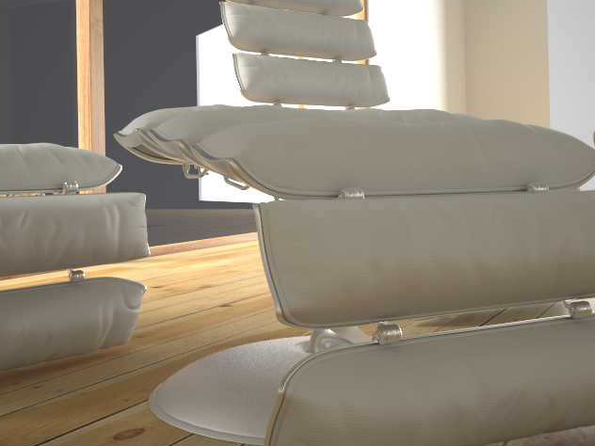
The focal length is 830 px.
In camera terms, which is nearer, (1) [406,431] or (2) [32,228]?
(1) [406,431]

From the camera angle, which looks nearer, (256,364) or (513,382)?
(513,382)

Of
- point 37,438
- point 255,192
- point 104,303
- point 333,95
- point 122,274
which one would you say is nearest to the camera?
point 37,438

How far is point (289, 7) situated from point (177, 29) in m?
1.36

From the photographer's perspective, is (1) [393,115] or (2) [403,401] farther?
(1) [393,115]

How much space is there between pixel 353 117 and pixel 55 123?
2.12 m

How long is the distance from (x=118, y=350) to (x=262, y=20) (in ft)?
3.60

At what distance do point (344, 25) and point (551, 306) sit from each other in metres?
1.04

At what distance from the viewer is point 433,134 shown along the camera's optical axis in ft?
3.39

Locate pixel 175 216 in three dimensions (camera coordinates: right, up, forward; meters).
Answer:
(-0.55, 0.03, 3.74)

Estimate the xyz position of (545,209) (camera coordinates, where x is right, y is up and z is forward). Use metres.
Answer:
(0.28, 0.02, 0.96)

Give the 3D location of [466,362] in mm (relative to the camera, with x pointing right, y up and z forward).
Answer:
(182, -150, 909)

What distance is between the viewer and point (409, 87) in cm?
615

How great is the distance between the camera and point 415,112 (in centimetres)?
124

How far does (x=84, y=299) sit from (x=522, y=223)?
2.73 ft

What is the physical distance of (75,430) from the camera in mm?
1105

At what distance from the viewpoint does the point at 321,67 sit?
7.85ft

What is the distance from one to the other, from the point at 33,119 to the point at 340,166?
2.25 meters

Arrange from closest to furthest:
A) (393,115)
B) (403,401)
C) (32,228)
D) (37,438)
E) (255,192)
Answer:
1. (403,401)
2. (37,438)
3. (393,115)
4. (32,228)
5. (255,192)

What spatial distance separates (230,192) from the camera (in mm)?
4164

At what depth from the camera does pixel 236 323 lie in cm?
188

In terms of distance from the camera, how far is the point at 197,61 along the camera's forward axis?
388 cm

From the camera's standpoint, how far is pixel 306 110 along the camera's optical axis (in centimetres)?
115
